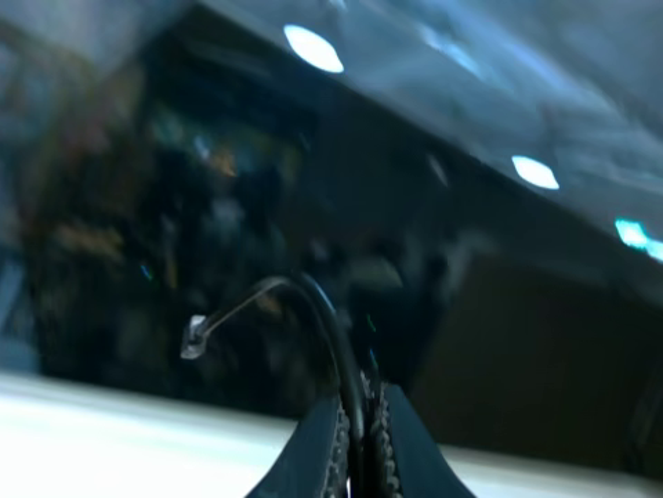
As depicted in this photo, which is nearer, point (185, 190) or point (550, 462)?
point (185, 190)

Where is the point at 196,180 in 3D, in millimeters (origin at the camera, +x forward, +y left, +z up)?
(501, 146, 75)

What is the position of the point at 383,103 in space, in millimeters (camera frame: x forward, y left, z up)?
(532, -62, 174)

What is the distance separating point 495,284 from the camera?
64.7cm

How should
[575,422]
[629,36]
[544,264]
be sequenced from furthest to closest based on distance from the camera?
[575,422] > [544,264] > [629,36]

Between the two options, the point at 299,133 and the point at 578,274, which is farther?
the point at 578,274

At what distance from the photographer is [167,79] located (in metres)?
0.471

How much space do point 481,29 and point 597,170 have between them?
12.26 inches

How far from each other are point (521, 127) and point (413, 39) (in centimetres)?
19.6

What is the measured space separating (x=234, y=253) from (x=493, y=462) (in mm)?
571

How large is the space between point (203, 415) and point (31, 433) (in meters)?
0.173

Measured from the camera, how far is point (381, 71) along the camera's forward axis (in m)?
0.521

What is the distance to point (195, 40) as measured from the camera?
1.537 ft

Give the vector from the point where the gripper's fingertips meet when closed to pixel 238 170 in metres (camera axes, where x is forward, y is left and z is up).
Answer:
(0.414, 0.109, 0.121)

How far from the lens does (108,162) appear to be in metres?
0.477

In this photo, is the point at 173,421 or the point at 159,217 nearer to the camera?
the point at 159,217

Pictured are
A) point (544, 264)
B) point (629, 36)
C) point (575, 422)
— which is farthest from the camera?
point (575, 422)

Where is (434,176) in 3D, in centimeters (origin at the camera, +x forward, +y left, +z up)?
(57.4, -13.3, 9.4)

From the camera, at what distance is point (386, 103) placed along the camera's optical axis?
0.532 meters

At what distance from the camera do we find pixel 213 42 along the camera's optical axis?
18.59 inches

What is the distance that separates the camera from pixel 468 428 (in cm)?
70.0

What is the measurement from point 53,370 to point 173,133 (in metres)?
0.291

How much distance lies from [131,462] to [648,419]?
0.941 m

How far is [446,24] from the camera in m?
0.505

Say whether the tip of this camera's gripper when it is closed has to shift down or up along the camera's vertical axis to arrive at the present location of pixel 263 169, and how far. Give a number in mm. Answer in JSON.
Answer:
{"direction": "up", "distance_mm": 124}

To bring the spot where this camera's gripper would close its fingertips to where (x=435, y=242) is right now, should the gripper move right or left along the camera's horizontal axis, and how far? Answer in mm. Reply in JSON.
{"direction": "right", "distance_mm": 135}

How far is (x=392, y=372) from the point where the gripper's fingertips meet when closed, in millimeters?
554
